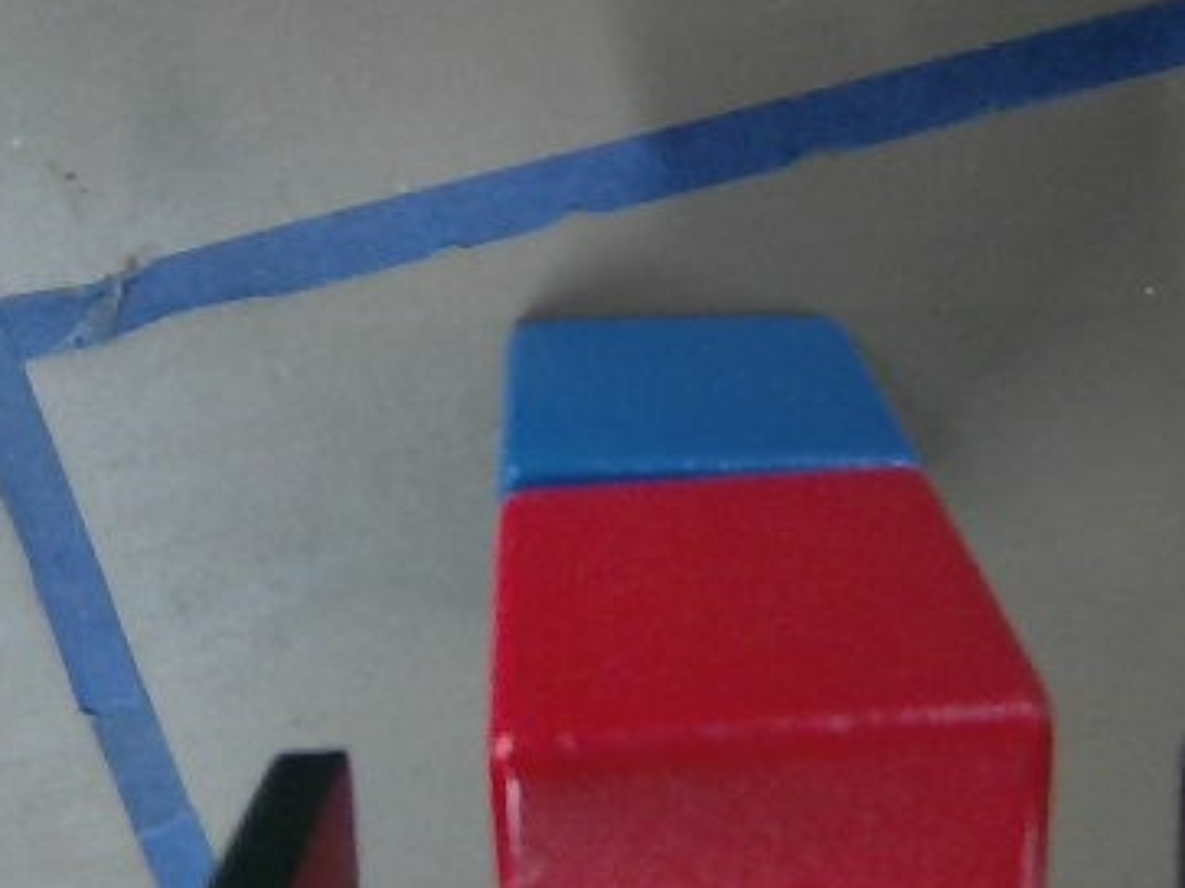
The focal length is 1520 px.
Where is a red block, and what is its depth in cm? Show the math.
Pixel: (775, 736)
Edge pixels: (491, 749), (1049, 749)
Apparent span = 1049 - 491 = 558 px
Real span ≈ 4.8 cm
Distance from the camera = focal length · real span / apparent span = 1520 · 4.8 / 558 = 13.1 cm
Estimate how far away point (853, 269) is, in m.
0.22
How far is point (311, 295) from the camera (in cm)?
21.6
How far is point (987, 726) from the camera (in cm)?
12.9
